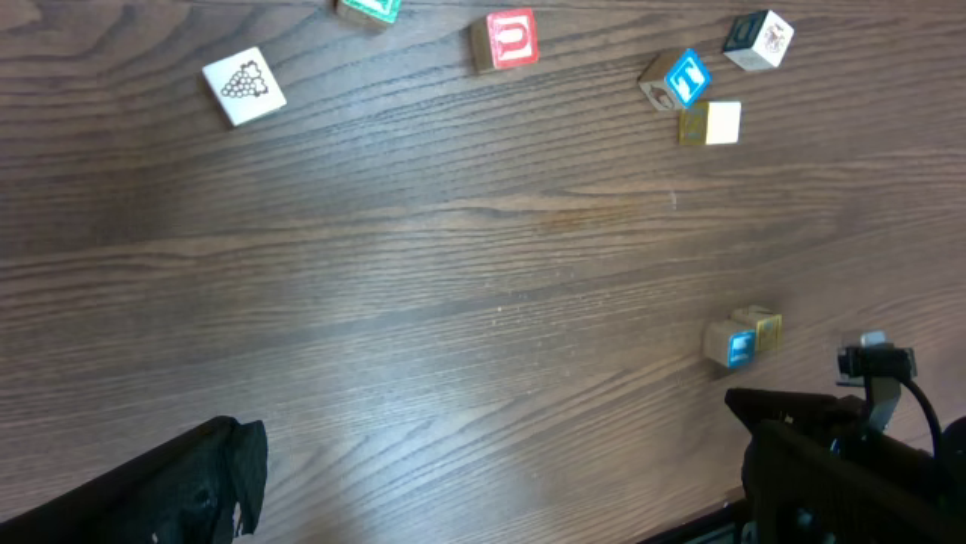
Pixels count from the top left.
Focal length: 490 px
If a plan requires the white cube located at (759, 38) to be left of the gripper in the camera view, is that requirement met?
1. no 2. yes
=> 1
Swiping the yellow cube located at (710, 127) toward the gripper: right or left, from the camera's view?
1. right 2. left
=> 2
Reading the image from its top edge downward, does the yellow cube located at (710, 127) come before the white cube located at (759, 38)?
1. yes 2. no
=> 2
